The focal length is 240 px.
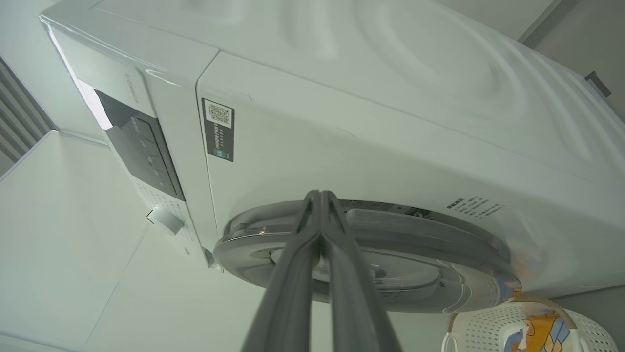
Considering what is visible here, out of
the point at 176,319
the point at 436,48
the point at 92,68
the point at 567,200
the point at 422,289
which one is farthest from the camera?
the point at 176,319

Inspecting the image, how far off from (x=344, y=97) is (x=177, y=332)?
1106mm

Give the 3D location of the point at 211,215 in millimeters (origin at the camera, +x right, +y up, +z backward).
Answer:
(-125, -28, -297)

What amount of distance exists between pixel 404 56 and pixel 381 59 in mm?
28

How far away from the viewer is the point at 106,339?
33.64 inches

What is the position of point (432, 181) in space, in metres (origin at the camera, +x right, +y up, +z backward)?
(0.092, 0.009, -0.183)

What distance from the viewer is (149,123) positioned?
0.605 ft

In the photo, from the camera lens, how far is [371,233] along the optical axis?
0.673 ft

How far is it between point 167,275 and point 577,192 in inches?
47.72

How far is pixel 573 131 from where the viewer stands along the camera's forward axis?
23.9 cm

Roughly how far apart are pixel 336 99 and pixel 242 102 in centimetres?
6.1

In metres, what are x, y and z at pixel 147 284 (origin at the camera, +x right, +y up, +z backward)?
(-0.681, -0.376, -0.973)

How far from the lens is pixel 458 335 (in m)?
0.529

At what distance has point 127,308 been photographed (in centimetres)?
91.6

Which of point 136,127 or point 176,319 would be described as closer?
point 136,127

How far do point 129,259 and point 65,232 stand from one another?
30.2cm

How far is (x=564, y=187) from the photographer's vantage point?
0.189 metres

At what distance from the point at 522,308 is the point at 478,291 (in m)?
0.210

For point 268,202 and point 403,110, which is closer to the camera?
point 403,110

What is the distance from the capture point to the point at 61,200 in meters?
1.031

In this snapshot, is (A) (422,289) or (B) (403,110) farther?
(A) (422,289)

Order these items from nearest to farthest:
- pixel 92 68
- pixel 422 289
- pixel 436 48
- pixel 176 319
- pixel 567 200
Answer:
pixel 92 68 < pixel 567 200 < pixel 436 48 < pixel 422 289 < pixel 176 319

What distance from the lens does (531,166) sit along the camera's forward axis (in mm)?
188
